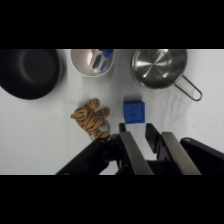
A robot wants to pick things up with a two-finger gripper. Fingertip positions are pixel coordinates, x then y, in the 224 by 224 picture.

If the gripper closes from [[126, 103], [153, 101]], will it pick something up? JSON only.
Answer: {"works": false, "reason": "finger_hits_object"}

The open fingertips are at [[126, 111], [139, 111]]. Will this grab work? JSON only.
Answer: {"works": false, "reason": "too_narrow"}

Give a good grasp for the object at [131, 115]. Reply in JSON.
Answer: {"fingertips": [[120, 112], [146, 110]]}

